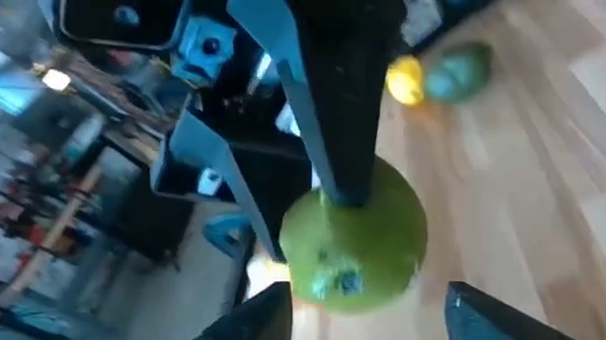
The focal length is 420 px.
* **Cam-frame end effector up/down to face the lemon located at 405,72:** Up.
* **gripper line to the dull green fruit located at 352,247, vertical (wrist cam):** 0.01 metres up.
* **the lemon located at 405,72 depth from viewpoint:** 0.46 metres.
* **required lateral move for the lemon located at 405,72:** Right.
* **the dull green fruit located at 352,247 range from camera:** 0.12 metres.
